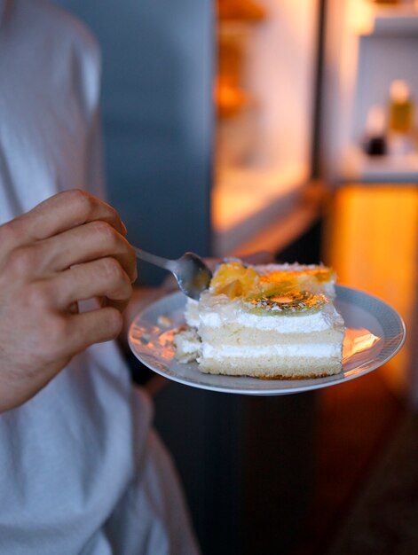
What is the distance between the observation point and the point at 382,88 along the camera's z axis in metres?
2.27

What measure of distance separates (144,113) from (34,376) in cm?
90

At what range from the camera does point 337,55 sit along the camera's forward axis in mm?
2068

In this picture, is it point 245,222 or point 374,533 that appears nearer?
point 245,222

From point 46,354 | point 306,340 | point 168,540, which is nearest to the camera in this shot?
point 46,354

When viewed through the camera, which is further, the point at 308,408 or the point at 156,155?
the point at 308,408

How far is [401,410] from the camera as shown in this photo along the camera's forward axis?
93.0 inches

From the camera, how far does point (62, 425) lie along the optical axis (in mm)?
664

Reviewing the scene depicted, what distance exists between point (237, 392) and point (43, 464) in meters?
0.26

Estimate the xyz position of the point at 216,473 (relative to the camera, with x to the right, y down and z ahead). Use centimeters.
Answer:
(2, 46, 139)

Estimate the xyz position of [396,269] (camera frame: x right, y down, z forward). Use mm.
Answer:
(754, -30, 2377)

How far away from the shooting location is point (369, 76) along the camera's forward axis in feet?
7.41

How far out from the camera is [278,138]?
6.52 ft

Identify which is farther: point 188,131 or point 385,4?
point 385,4

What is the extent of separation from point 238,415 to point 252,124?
1.07m

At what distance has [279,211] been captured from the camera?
1.80 meters

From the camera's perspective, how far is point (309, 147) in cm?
210

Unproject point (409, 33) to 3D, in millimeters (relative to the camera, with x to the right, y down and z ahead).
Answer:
(727, -886, 2139)

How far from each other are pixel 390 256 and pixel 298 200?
0.64m

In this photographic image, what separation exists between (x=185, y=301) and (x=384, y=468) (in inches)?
60.6

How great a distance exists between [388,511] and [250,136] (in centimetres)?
128

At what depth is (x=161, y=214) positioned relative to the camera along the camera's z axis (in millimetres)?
1282

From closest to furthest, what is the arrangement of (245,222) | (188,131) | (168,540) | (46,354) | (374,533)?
1. (46,354)
2. (168,540)
3. (188,131)
4. (245,222)
5. (374,533)
